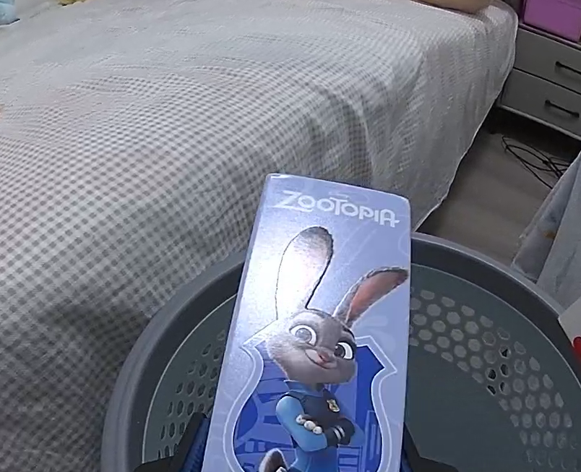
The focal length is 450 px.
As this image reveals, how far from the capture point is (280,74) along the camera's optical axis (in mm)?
385

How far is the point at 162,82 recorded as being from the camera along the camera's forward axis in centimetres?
36.2

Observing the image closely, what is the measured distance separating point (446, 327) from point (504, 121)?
151.8 centimetres

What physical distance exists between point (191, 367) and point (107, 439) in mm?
79

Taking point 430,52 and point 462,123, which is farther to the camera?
point 462,123

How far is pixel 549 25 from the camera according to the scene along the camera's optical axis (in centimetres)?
119.7

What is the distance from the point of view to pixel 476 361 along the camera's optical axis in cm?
28.4

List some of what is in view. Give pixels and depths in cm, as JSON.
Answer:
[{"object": "tall purple toothpaste box", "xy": [308, 455], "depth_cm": 8.5}, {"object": "bed", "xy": [120, 136], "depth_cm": 28.5}]

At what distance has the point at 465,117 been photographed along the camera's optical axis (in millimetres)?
889

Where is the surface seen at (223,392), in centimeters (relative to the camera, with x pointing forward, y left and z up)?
(9.3, 1.5, -3.4)

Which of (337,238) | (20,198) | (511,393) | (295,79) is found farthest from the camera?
(295,79)

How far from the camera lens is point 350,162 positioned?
0.443 m

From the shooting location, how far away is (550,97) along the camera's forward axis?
4.318 ft

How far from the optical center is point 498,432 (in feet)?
0.882

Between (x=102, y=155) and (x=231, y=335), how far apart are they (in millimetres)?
210

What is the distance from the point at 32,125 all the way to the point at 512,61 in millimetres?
1443

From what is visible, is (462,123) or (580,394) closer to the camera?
(580,394)

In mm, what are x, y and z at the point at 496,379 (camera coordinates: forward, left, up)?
(273, -144, -95)
